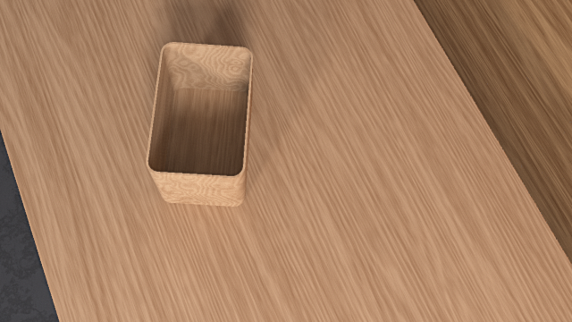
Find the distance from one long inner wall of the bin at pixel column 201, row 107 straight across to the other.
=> 9 centimetres
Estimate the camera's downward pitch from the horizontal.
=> 70°
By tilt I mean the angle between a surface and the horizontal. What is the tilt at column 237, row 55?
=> 90°
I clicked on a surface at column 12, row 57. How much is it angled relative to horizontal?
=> 0°
